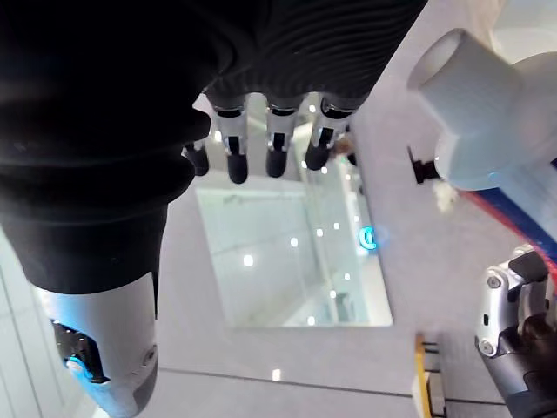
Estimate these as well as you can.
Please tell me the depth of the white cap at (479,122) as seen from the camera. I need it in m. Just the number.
0.180
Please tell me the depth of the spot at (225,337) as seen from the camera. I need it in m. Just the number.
1.067
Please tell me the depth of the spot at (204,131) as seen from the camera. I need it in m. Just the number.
0.066
